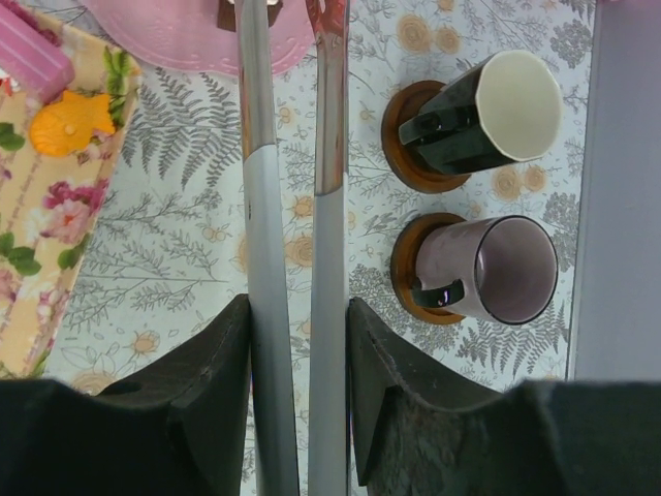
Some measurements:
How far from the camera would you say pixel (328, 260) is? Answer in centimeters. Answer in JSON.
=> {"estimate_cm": 13.3}
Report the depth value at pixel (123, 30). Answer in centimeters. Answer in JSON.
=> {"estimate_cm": 32.1}
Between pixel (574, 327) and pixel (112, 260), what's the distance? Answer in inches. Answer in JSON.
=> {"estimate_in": 19.5}
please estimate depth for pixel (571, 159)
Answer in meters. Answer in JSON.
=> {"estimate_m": 0.530}
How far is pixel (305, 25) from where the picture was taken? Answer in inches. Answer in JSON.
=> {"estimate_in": 15.0}
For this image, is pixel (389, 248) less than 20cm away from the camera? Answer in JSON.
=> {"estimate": false}
